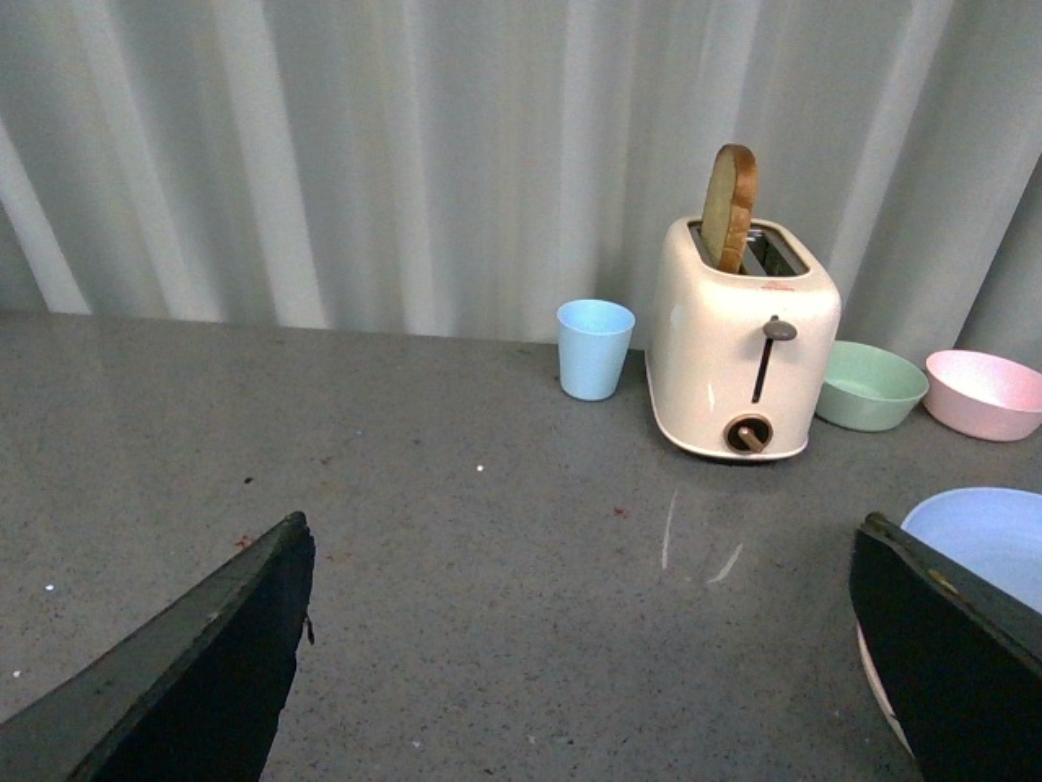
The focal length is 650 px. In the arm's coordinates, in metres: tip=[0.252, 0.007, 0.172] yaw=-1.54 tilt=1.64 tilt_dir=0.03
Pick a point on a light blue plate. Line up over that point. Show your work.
Light blue plate: at (985, 528)
Going straight down, the gripper lands: below the image
Error right in the image ≈ 0.308 m
Error up in the image ≈ 0.264 m
Image right, in the arm's axes = (cos(yaw), sin(yaw)) = (cos(-1.54), sin(-1.54)) = (0.031, -1.000)
Image up, in the arm's axes = (-sin(yaw), cos(yaw)) = (1.000, 0.031)
Move = error right · image right + error up · image up = 0.308 · (0.031, -1.000) + 0.264 · (1.000, 0.031) = (0.274, -0.300) m
New position = tip + move = (0.252, 0.007) + (0.274, -0.300) = (0.526, -0.293) m
Length of the move = √(0.274² + (-0.300)²) = 0.406 m
Lined up already (within 0.02 m)? 0.406 ≥ 0.02, so no
